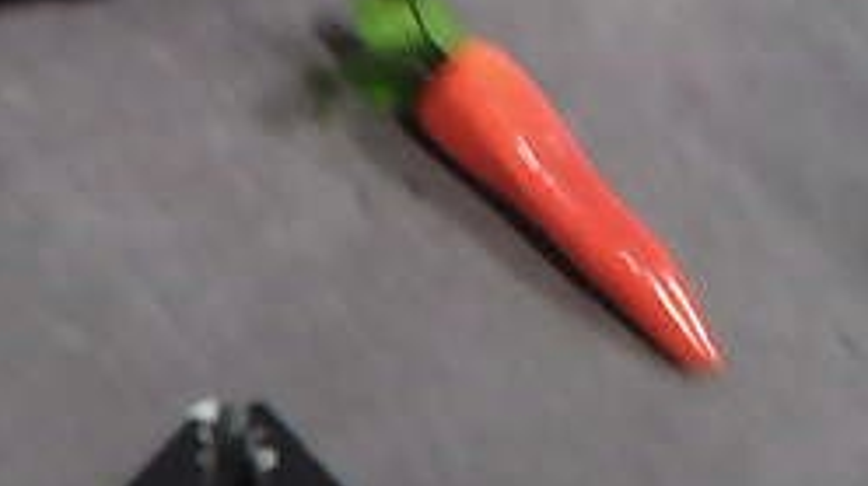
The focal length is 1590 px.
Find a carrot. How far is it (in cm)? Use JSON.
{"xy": [474, 103], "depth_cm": 56.3}
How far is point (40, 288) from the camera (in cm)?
48.2
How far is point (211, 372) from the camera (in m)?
0.475
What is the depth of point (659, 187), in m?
0.607
